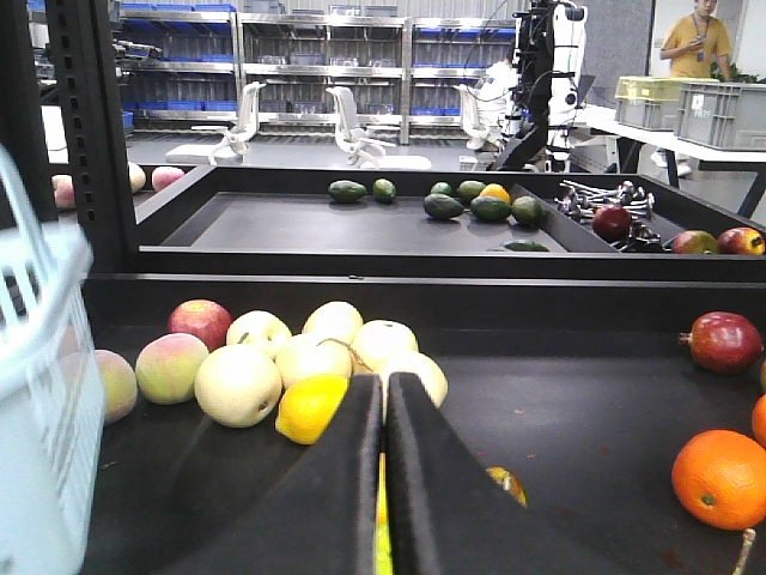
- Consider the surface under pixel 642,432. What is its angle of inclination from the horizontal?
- Approx. 0 degrees
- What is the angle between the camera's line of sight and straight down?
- Approx. 68 degrees
